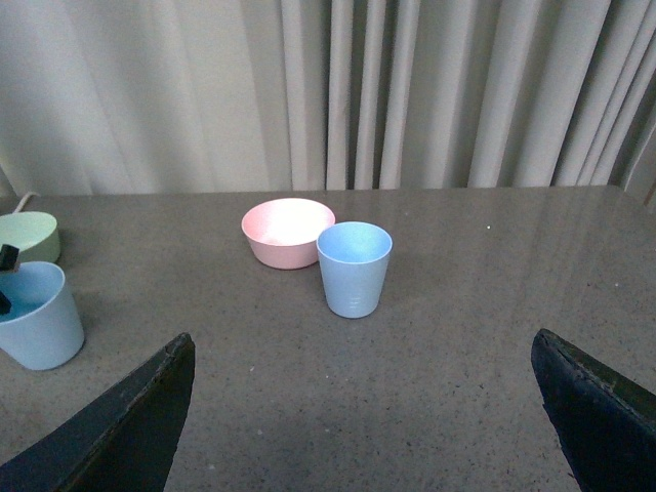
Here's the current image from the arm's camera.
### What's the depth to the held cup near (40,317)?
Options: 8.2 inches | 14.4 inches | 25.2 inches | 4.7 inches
14.4 inches

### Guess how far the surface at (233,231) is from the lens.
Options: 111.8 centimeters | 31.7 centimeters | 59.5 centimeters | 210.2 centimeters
59.5 centimeters

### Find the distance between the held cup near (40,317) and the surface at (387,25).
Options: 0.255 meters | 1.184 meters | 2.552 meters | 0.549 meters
0.549 meters

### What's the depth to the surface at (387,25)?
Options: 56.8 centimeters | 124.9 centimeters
56.8 centimeters

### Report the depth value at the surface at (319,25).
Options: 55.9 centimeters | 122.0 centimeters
55.9 centimeters

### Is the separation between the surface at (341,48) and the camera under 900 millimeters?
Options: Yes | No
Yes

